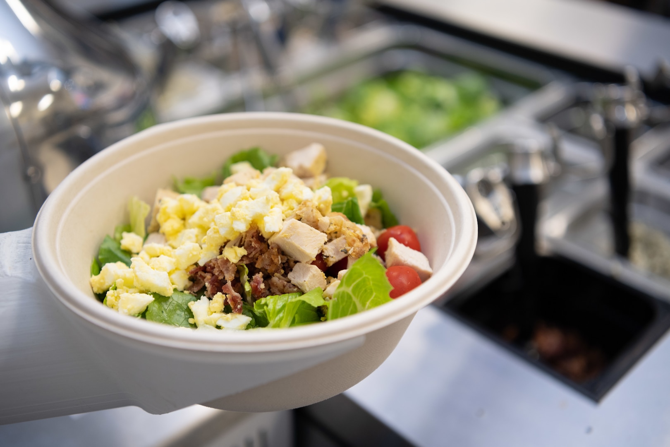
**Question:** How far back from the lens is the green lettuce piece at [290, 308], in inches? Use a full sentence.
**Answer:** The estimated depth of the green lettuce piece at [290, 308] from the camera is 12.8 inches.

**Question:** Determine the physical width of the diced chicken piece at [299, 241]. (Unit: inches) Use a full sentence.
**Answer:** Side to side, the width of the diced chicken piece at [299, 241] is about 0.9 inches.

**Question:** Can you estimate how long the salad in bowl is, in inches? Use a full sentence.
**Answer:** Tip to tip, the salad in bowl measures about 5.9 inches.

